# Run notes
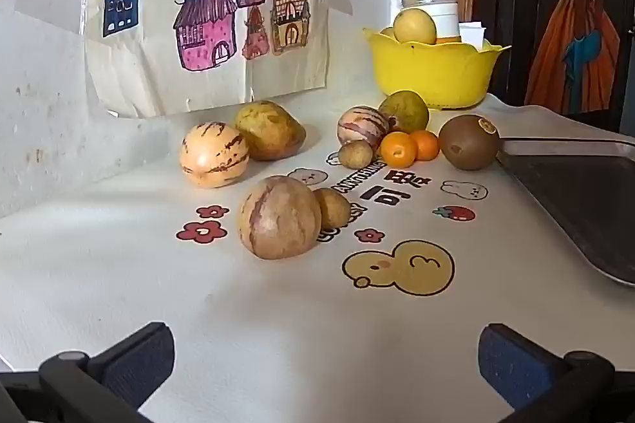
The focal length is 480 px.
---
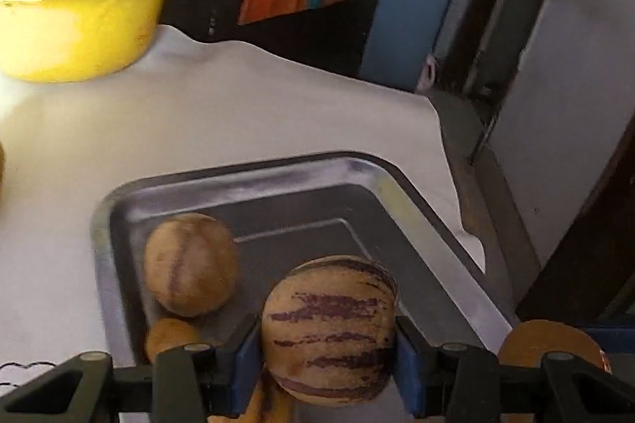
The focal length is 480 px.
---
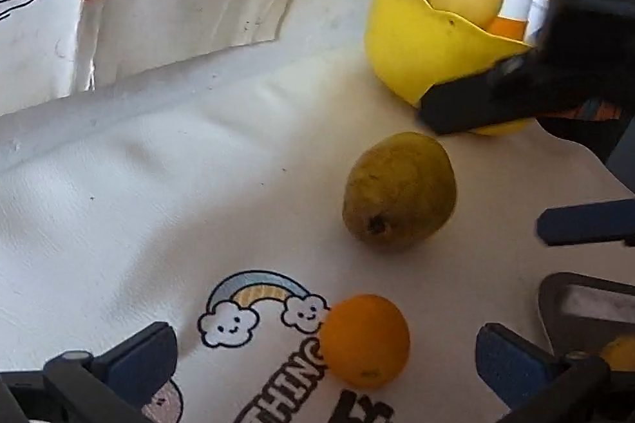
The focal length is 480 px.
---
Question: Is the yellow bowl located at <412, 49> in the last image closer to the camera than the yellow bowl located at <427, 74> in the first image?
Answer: yes

